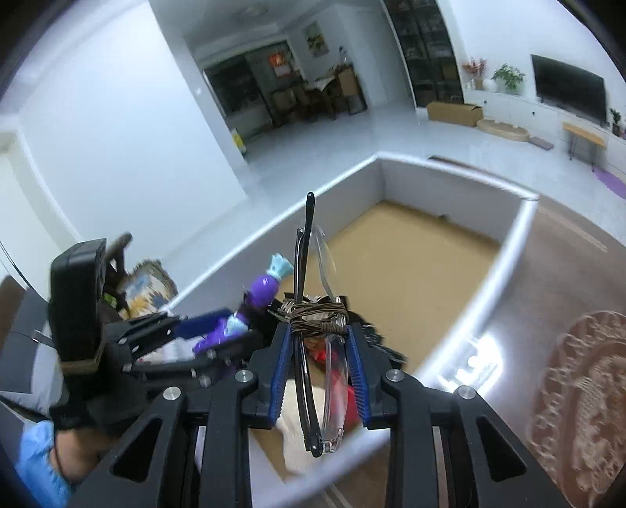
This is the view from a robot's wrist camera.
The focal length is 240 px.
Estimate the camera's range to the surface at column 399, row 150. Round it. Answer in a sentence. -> From where the picture was taken, the surface at column 399, row 150 is about 73 inches away.
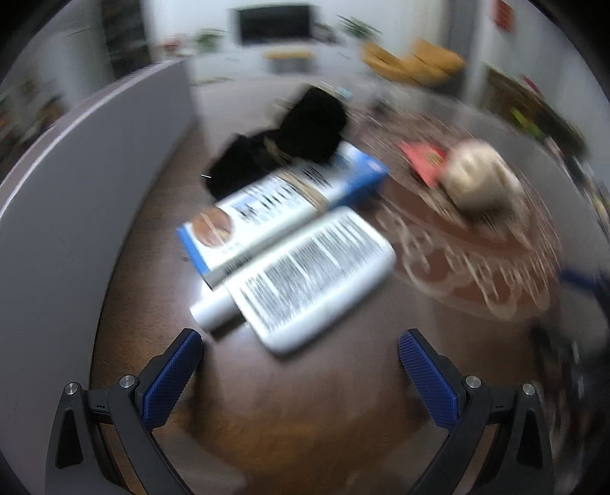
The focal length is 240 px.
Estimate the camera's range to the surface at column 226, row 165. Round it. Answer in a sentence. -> From where the picture was taken, the surface at column 226, row 165 is about 6 inches away.
